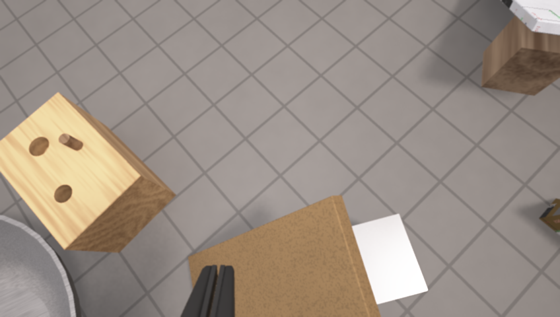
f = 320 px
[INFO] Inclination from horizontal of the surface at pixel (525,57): 90°
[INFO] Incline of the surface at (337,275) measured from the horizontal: 43°
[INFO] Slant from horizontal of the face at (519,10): 90°
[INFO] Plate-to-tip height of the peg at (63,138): 0.014 meters
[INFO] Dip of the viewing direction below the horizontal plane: 71°
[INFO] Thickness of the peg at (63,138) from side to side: 0.007 meters
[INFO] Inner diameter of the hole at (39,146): 0.015 meters
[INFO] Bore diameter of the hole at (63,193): 0.013 meters
